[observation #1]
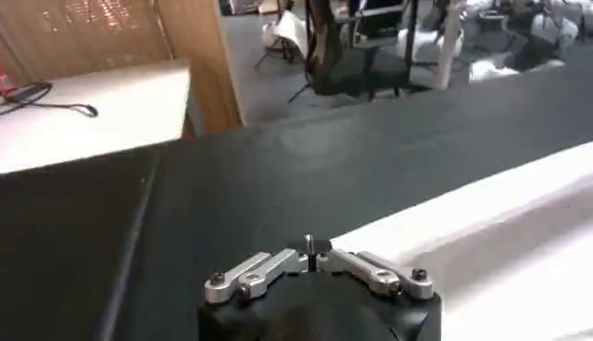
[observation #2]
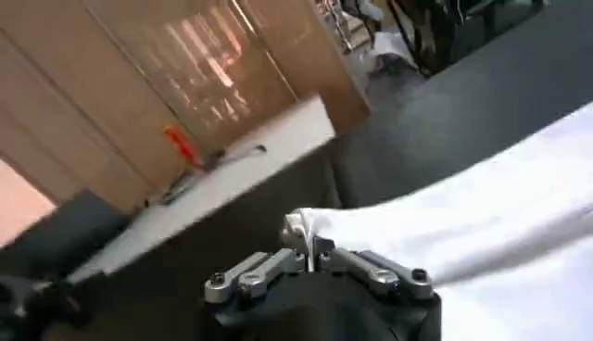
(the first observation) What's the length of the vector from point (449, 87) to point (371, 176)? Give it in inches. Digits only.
12.9
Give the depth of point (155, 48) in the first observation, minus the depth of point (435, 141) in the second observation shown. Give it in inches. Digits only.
27.7
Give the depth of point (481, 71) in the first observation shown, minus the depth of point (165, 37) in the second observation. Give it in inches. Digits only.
27.6
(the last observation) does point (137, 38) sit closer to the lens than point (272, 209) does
no
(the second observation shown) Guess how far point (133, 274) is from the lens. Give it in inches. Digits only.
29.3
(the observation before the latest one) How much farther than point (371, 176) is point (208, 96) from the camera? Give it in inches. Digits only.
26.8
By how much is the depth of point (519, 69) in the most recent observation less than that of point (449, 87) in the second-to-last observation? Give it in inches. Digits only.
6.9
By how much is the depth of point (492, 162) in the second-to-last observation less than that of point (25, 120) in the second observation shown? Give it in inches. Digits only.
43.4
